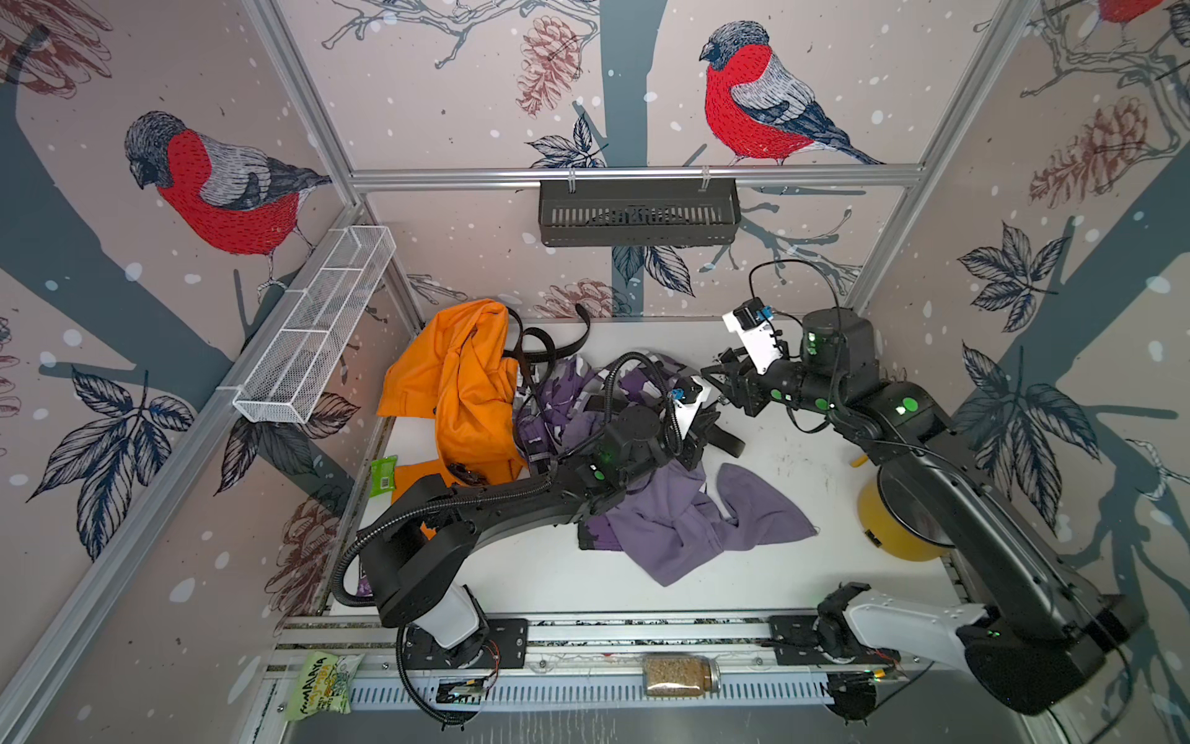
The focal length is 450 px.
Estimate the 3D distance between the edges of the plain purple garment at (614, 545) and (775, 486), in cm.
34.9
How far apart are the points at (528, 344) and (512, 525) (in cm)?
72.9
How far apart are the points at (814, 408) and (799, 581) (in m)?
0.45
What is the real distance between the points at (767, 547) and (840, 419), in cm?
46.4
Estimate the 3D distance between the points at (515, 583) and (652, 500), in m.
0.29
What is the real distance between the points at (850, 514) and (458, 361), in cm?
86.1
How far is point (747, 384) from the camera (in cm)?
57.3
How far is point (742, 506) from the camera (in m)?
0.87
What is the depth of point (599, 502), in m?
0.60
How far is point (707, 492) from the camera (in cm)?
91.1
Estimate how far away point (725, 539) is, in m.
0.83
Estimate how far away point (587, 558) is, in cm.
84.3
